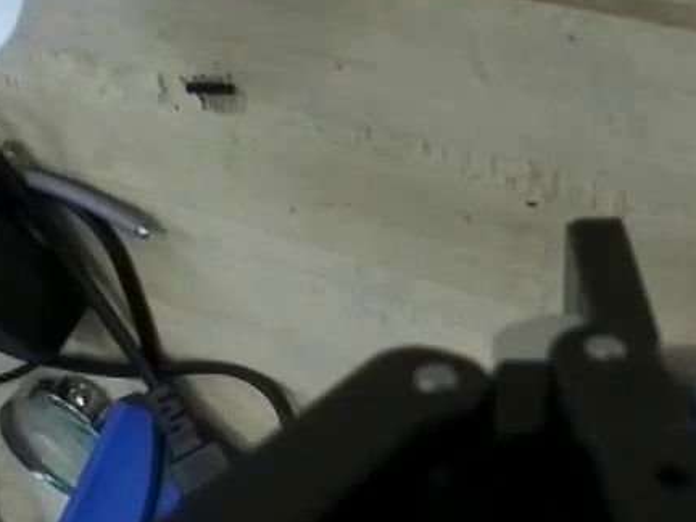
camera proximity the surface at (471, 310) vs the surface at (579, 265):
The surface at (579, 265)
depth at the surface at (7, 474):
0.549 m
camera range to the surface at (13, 488):
0.553 m
camera-to-surface at (432, 390) distance:
0.117 m
distance from camera to the surface at (572, 103):
0.275 m
